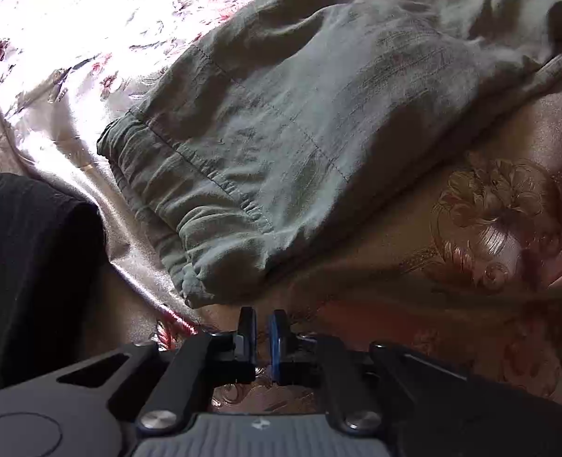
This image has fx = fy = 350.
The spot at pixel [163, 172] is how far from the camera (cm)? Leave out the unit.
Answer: 21.4
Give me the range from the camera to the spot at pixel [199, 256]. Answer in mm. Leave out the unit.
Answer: 190
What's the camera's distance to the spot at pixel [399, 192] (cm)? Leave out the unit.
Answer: 17.8
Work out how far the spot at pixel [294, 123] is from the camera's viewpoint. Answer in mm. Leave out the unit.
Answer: 199
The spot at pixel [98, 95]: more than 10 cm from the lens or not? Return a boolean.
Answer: true
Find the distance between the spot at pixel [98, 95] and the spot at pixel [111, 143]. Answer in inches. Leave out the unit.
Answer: 4.2
